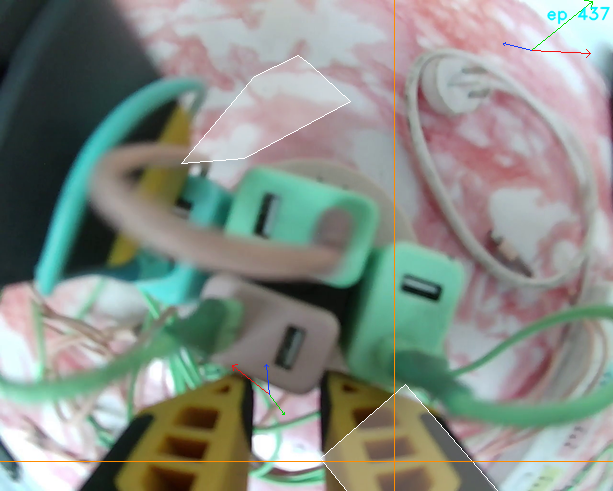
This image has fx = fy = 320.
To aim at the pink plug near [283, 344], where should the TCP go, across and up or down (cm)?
That's 0.3 cm left and 2.3 cm up.

